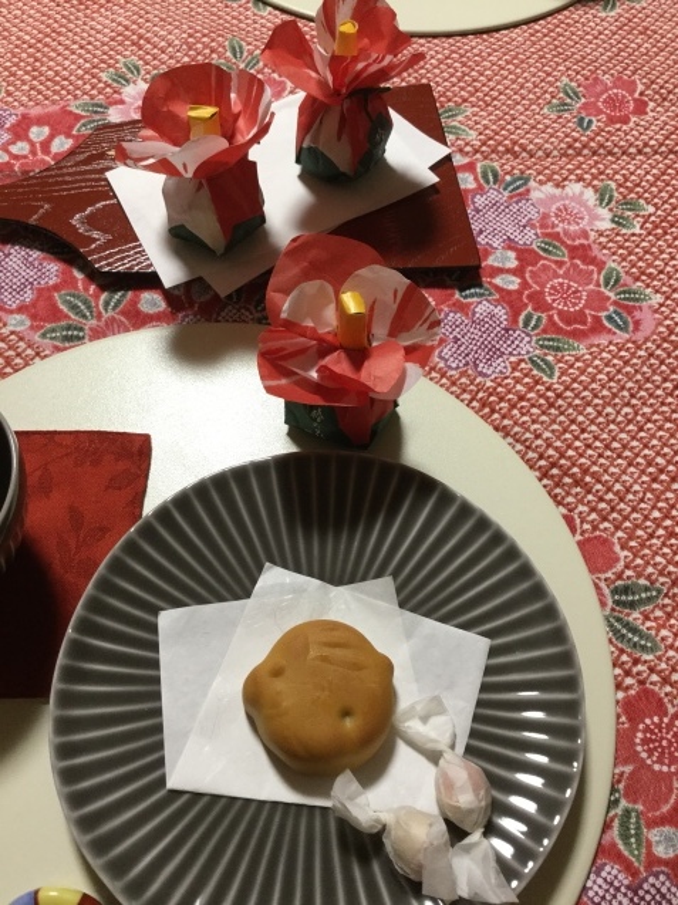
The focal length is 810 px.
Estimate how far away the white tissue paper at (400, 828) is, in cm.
25.4
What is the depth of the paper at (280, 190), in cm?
42.0
